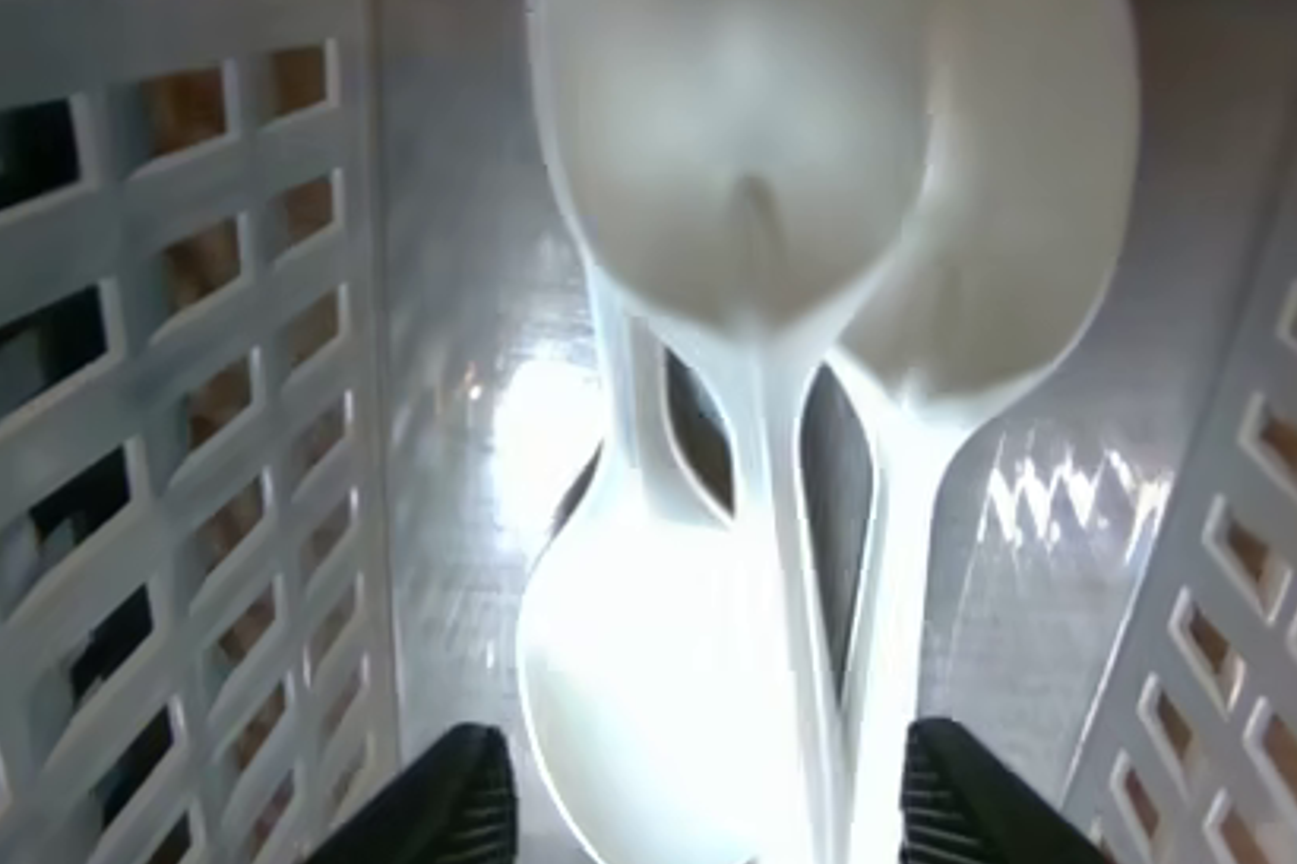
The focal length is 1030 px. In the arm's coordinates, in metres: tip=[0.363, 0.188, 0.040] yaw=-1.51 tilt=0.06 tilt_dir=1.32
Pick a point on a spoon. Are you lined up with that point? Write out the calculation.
Spoon: pixel (969, 324)
Spot straight below the gripper: (709, 574)
Error right in the image ≈ 0.028 m
Error up in the image ≈ 0.035 m
Image right, in the arm's axes = (cos(yaw), sin(yaw)) = (cos(-1.51), sin(-1.51)) = (0.061, -0.998)
Image up, in the arm's axes = (-sin(yaw), cos(yaw)) = (0.998, 0.061)
Move = error right · image right + error up · image up = 0.028 · (0.061, -0.998) + 0.035 · (0.998, 0.061) = (0.037, -0.026) m
Goal = tip + move = (0.363, 0.188) + (0.037, -0.026) = (0.400, 0.162) m
Distance to move = √(0.037² + (-0.026)²) = 0.045 m
Lined up (within 0.02 m)? 0.045 ≥ 0.02, so no
